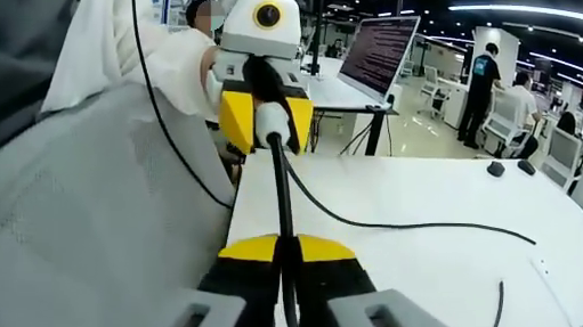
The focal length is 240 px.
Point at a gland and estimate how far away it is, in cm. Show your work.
Position in the image: (270, 124)
Edge pixels: (256, 126), (288, 124)
Apparent span = √((288 − 256)² + (126 − 124)²) = 32 px
Real span ≈ 2.0 cm
Depth = focal length × real span ÷ apparent span = 240 × 2.0 ÷ 32 = 15.0 cm
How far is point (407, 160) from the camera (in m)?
0.629
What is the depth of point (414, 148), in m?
2.637
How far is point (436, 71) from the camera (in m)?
3.859
